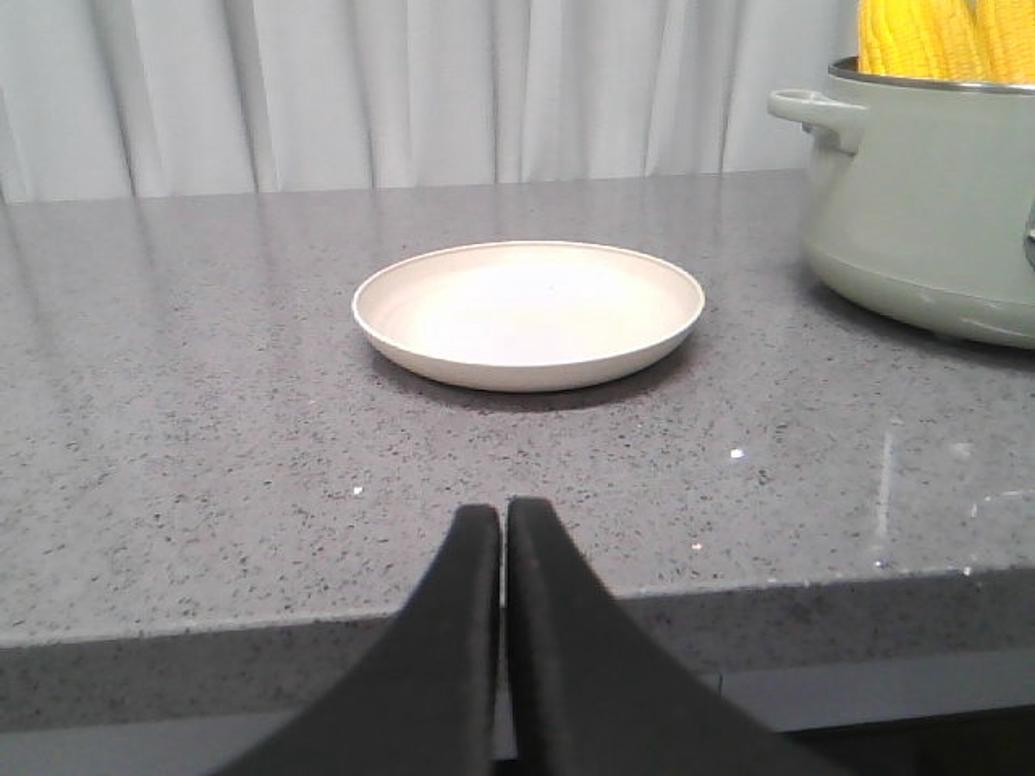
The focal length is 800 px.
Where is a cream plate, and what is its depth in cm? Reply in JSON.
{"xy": [494, 316], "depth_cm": 48.4}
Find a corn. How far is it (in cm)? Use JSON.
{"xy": [914, 39], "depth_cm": 46.6}
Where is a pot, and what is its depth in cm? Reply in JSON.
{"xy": [917, 230], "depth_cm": 40.9}
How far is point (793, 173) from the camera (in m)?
0.849
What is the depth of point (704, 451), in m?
0.348
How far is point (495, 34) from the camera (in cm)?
80.9
